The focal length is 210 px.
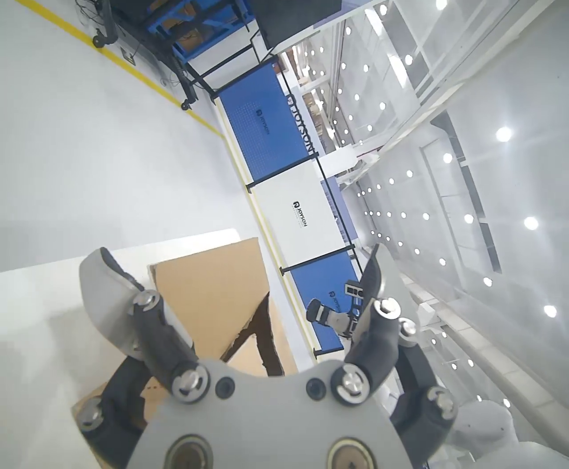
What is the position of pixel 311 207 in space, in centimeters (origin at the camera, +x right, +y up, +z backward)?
(56.4, 44.1, -301.4)

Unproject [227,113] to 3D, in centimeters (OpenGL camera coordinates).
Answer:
(-68.2, 192.5, -323.9)

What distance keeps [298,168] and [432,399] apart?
315.8 cm

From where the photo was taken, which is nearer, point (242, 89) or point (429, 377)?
point (429, 377)

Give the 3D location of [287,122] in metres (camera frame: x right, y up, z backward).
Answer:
(0.221, 1.663, -3.014)

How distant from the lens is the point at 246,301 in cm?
32.4

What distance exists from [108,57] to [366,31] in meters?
5.507

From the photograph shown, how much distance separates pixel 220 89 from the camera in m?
3.217

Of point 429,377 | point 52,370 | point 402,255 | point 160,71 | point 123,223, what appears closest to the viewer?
point 429,377

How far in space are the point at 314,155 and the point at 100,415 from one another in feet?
10.501

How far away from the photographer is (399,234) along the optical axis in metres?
7.228

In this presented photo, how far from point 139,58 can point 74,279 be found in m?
2.364

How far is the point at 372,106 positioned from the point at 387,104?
50.1 centimetres

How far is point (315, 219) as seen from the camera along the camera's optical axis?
3.011 metres

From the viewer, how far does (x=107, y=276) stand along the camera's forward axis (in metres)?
0.078

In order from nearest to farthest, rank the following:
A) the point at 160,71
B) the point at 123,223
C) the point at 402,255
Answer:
the point at 123,223
the point at 160,71
the point at 402,255

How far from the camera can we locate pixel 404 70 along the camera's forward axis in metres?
4.494

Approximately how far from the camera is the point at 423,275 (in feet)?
21.801

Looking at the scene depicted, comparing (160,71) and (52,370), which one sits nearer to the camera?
(52,370)

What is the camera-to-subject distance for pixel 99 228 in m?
0.927

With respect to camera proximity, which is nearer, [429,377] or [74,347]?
[429,377]

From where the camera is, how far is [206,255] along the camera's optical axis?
239 millimetres

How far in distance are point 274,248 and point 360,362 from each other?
124.78 inches
